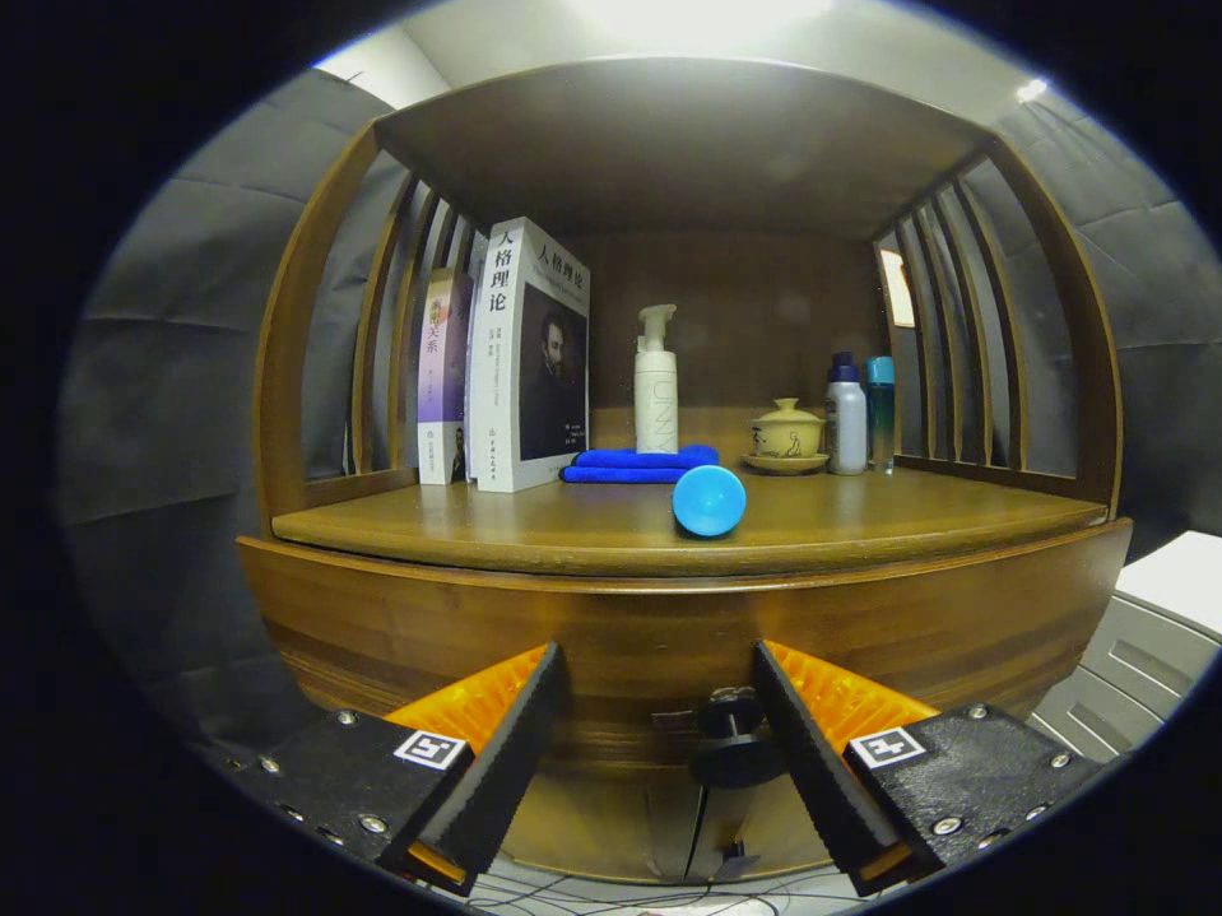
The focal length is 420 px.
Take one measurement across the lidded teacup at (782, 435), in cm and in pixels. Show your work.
Actual span ≈ 7.5 cm
Endpoints: (752, 428), (823, 446)
Span in pixels = sqrt((823 - 752)^2 + (446 - 428)^2) = 73 px
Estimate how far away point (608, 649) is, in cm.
14.4
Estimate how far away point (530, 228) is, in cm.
30.5
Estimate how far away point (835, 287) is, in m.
0.495
